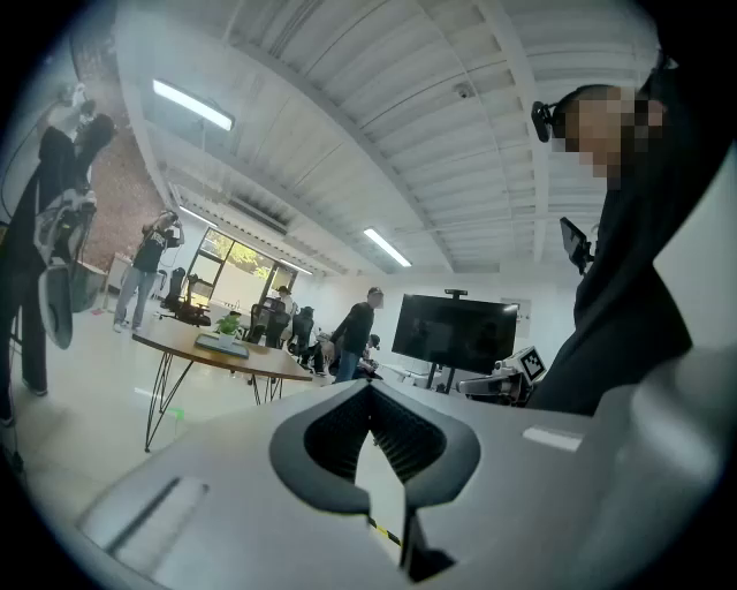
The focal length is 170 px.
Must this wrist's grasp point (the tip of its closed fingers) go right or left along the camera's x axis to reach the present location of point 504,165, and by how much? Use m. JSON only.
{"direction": "right", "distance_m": 1.340}

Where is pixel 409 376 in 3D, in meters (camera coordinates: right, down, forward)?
(0.561, 1.118, 2.125)

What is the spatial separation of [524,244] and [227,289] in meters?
7.306

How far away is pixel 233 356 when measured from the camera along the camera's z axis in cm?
81.8

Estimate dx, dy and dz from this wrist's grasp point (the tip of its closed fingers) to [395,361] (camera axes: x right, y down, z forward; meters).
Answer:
(0.586, 1.388, 3.310)

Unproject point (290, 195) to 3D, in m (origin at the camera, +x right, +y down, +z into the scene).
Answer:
(-1.276, -1.621, 2.566)

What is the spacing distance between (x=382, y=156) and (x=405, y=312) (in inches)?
69.69

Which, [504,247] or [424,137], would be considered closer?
[424,137]

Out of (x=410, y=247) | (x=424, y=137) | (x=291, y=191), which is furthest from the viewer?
(x=410, y=247)

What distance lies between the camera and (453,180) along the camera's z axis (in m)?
1.630

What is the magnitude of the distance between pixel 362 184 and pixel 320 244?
2.542 metres

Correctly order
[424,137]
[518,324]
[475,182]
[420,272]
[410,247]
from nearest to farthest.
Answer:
[424,137] < [475,182] < [518,324] < [410,247] < [420,272]

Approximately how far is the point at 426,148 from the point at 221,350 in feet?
7.656

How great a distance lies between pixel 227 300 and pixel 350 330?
496.3 cm

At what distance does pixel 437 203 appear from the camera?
204.1 cm

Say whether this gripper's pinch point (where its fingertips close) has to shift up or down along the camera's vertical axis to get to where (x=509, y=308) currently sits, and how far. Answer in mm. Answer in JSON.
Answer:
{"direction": "down", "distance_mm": 109}

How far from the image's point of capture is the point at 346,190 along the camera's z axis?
2291 millimetres

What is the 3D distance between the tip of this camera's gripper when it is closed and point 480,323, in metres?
1.830

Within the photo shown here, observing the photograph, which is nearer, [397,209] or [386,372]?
[397,209]

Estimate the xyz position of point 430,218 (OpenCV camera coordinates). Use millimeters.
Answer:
(929, -1078, 2357)

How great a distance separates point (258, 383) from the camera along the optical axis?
77.46 inches

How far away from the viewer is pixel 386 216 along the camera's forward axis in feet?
8.612

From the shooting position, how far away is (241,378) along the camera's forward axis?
1876mm

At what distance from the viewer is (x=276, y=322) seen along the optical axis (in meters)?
2.102

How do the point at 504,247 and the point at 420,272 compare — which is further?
the point at 420,272

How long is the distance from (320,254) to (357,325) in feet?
10.742

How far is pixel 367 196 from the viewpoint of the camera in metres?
2.299
